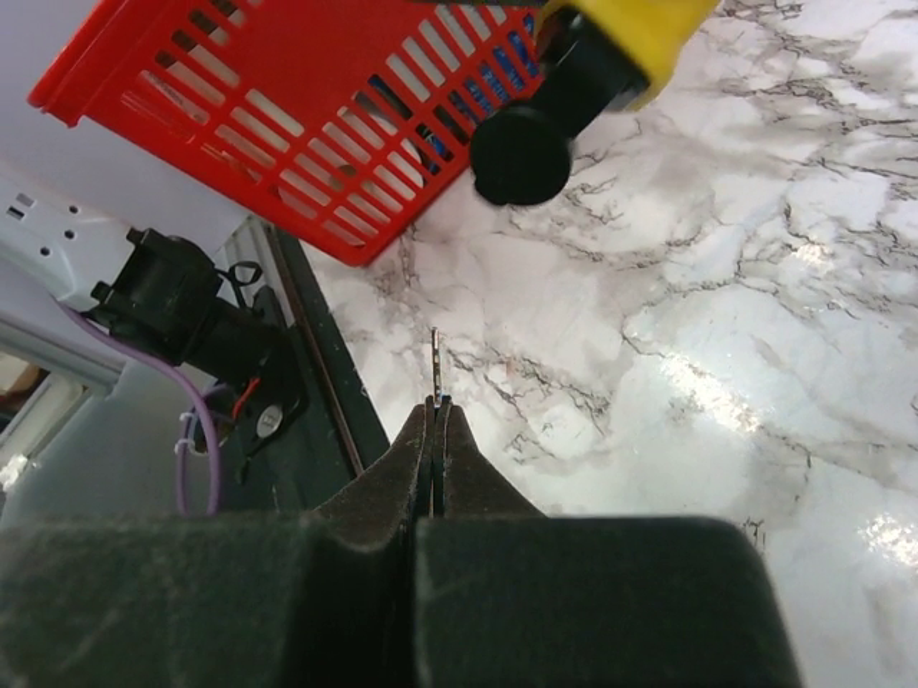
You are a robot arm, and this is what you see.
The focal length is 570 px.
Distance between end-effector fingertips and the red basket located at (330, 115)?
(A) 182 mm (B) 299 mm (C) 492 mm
(B) 299 mm
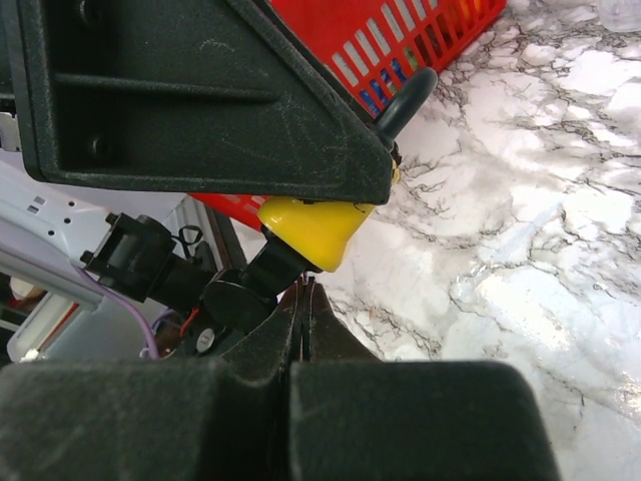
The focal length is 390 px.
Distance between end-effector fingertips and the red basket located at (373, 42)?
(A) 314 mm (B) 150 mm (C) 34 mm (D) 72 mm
(A) 314 mm
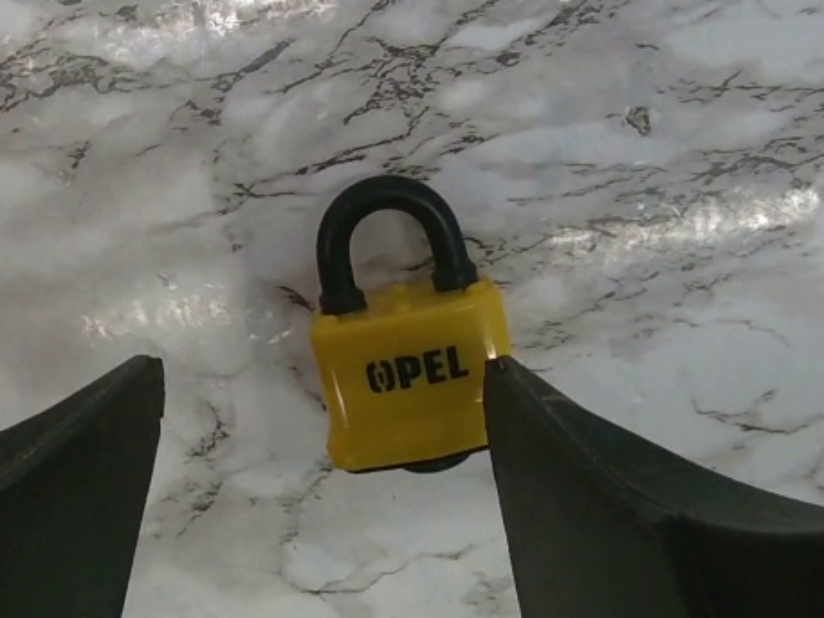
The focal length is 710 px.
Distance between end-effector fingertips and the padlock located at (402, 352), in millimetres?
19 mm
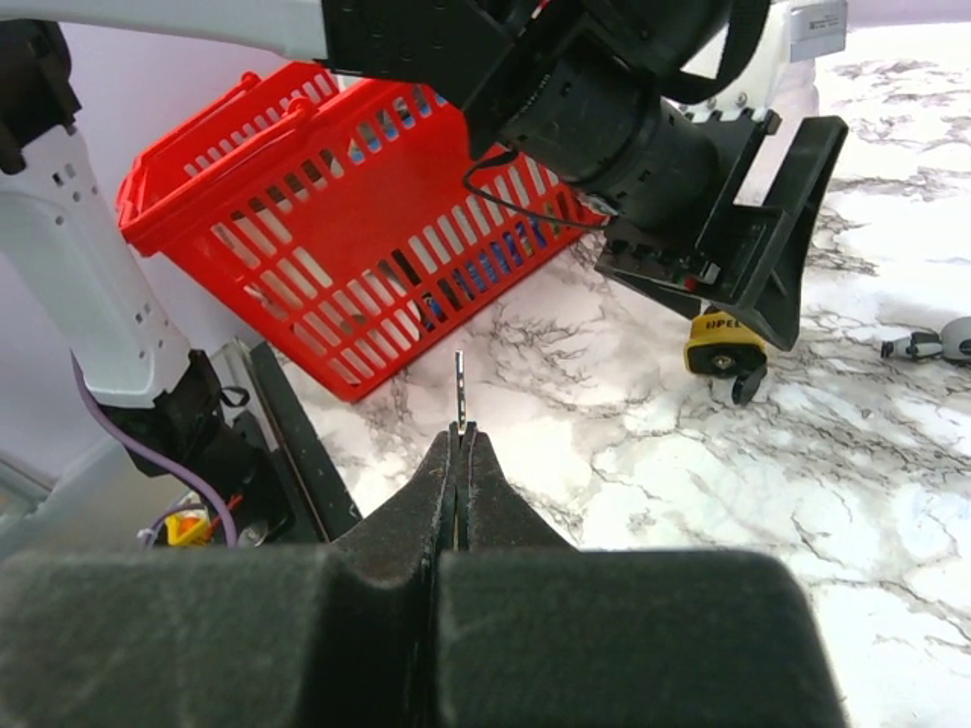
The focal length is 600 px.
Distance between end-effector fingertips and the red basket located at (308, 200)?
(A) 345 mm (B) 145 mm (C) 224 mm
(A) 345 mm
